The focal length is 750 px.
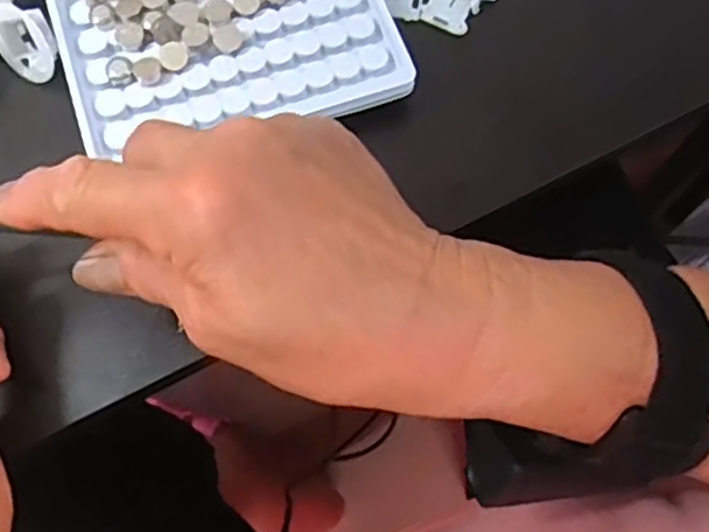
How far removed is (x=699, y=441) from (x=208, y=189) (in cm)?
17.0

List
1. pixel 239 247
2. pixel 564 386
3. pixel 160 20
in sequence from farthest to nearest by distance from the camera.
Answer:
pixel 160 20 → pixel 564 386 → pixel 239 247

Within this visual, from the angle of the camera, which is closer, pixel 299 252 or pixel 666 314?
pixel 299 252

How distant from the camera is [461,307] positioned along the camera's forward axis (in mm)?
211

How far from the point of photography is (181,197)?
194mm

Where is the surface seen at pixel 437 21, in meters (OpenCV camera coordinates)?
(0.036, -0.105, 0.321)

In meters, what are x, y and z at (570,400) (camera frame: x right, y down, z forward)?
(0.063, 0.039, 0.222)

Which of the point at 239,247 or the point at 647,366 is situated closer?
the point at 239,247

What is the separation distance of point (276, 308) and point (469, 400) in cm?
6.5

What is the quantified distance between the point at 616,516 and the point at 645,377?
11.2cm

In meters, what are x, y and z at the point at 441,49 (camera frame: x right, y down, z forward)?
(0.037, -0.093, 0.322)

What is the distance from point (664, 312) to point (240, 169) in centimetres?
13.9

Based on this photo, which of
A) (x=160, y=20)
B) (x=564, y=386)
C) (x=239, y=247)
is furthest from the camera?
(x=160, y=20)

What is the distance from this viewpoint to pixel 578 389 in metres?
0.219

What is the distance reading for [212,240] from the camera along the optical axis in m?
0.193

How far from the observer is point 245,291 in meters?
0.194

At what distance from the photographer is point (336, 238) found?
0.205 m

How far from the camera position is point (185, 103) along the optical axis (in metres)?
0.294

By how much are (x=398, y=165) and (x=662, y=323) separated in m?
0.129

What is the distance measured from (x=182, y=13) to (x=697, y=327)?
0.224 metres

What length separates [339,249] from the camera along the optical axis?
0.204 meters

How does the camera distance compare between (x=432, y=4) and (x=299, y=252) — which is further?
(x=432, y=4)

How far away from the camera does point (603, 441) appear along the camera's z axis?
24.1 cm
